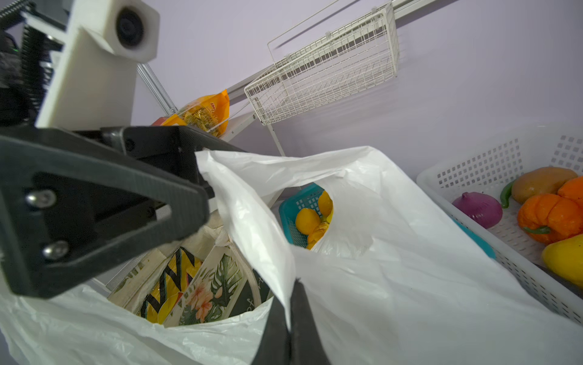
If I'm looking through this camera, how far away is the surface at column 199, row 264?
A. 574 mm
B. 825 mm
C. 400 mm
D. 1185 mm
C.
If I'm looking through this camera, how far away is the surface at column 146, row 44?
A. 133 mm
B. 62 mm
A.
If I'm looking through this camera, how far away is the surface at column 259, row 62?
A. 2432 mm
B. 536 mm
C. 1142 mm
B.
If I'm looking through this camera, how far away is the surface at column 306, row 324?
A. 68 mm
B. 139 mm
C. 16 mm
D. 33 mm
A.
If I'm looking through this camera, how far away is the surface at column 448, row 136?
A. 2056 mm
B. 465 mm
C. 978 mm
B.
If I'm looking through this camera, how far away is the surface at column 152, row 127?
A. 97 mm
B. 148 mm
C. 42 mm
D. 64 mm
B.
